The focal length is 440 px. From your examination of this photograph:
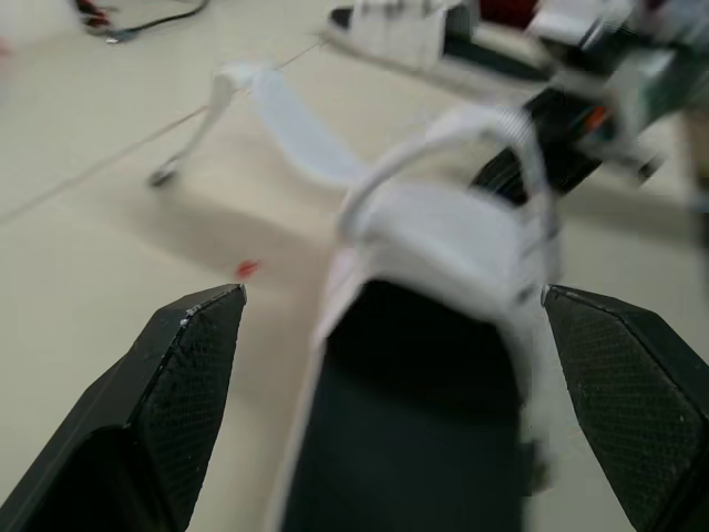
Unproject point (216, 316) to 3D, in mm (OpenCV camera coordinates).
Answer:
(-27, 9, 83)

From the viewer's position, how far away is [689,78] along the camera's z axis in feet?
0.729

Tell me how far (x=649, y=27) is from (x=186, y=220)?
0.258m

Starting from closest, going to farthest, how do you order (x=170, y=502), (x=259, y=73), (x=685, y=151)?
1. (x=170, y=502)
2. (x=259, y=73)
3. (x=685, y=151)

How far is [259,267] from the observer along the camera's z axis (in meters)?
0.232

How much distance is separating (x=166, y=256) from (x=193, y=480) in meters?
0.181

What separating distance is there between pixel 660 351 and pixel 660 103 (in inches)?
8.62

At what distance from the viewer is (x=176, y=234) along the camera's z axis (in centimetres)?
24.3

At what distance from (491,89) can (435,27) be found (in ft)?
0.271

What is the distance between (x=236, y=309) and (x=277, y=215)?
17.5 cm

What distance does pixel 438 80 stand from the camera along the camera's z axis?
1.468 ft

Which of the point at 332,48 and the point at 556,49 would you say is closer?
the point at 556,49

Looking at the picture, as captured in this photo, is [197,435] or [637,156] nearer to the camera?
[197,435]

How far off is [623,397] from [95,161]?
0.314 m

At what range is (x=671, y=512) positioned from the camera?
60mm

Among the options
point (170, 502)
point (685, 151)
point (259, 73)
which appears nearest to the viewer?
point (170, 502)

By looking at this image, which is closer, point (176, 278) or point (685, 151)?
point (176, 278)

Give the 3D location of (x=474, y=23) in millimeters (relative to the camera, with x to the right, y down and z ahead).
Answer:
(132, -271, 479)

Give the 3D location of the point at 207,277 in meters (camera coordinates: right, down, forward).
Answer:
(-0.076, 0.005, 0.224)

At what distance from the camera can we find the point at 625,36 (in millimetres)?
206

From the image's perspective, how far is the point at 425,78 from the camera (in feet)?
1.482

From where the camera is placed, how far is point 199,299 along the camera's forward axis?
82 mm

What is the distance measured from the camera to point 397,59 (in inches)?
17.90
